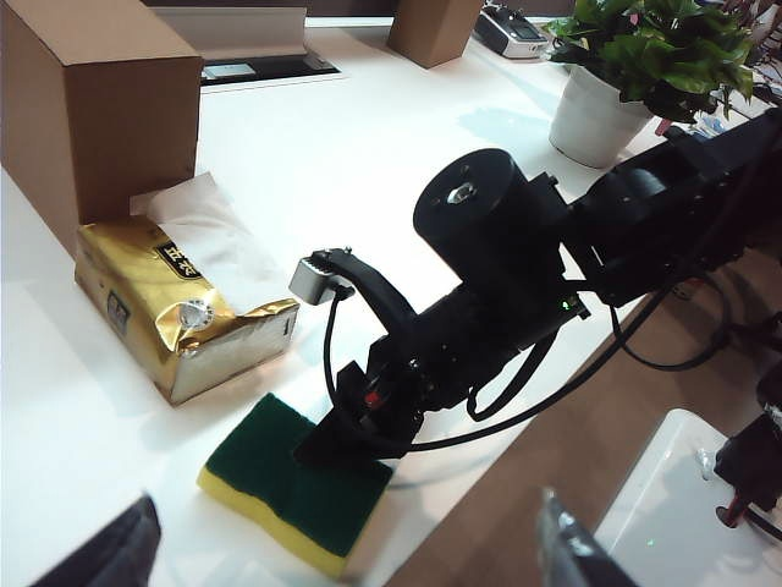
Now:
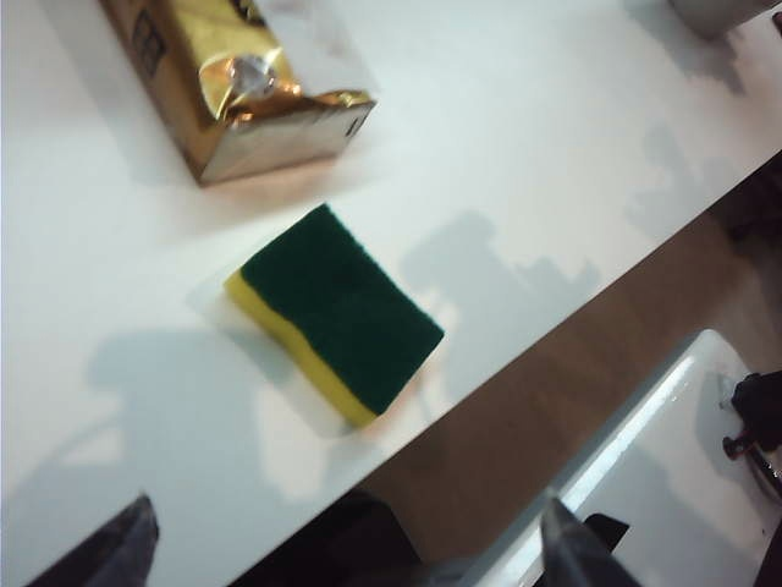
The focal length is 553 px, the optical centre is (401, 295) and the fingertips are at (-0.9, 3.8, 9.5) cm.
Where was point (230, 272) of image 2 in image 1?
[199, 469]
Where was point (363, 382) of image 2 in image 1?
[324, 531]
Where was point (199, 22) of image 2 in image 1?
[151, 288]
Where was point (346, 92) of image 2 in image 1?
[273, 303]
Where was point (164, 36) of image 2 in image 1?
[127, 304]
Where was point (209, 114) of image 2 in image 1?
[167, 350]
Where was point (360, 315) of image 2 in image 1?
[312, 474]
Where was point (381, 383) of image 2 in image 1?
[341, 526]
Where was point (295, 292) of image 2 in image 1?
[253, 471]
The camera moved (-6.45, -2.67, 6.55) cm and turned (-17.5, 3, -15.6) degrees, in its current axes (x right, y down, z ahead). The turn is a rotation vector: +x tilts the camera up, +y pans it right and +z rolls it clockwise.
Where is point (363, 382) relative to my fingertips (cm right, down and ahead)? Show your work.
Same point in image 1: (324, 531)
Lens distortion: small
Corrected for the turn = (324, 531) rotated by (17.5, -3, 15.6) degrees = (266, 322)
Parallax in x = 266 − 363 = -97 px
Pixels from centre = 266 − 401 = -135 px
Depth = (focal length × move right − pixels from centre × move ahead) ÷ parallax = (553 × (-6.45) − (-135) × 6.55) ÷ (-97) = (-3566.85 − (-884.25)) ÷ (-97) = -2682.6 ÷ (-97) = 27.7 cm
Right of the camera = (x − centre x) × depth ÷ focal length = (363 − 401) × 27.7 ÷ 553 = -1.9 cm
Down from the camera = (y − centre y) × depth ÷ focal length = (382 − 295) × 27.7 ÷ 553 = 4.4 cm
Offset = (right, down, depth) − fingertips = (-1.9, 4.4, 27.7) − (-0.9, 3.8, 9.5) = (-1.0, 0.6, 18.2) cm
Between the fingers? no
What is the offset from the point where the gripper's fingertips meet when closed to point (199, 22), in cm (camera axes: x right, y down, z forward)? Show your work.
Same point in image 1: (151, 288)
Lens distortion: small
Corrected for the turn = (151, 288) rotated by (17.5, -3, 15.6) degrees = (132, 32)
Parallax in x = 132 − 199 = -67 px
Pixels from centre = 132 − 401 = -269 px
Depth = (focal length × move right − pixels from centre × move ahead) ÷ parallax = (553 × (-6.45) − (-269) × 6.55) ÷ (-67) = (-3566.85 − (-1761.95)) ÷ (-67) = -1804.9 ÷ (-67) = 26.9 cm
Right of the camera = (x − centre x) × depth ÷ focal length = (199 − 401) × 26.9 ÷ 553 = -9.8 cm
Down from the camera = (y − centre y) × depth ÷ focal length = (22 − 295) × 26.9 ÷ 553 = -13.3 cm
Offset = (right, down, depth) − fingertips = (-9.8, -13.3, 26.9) − (-0.9, 3.8, 9.5) = (-8.9, -17.1, 17.4) cm
Between the fingers? no
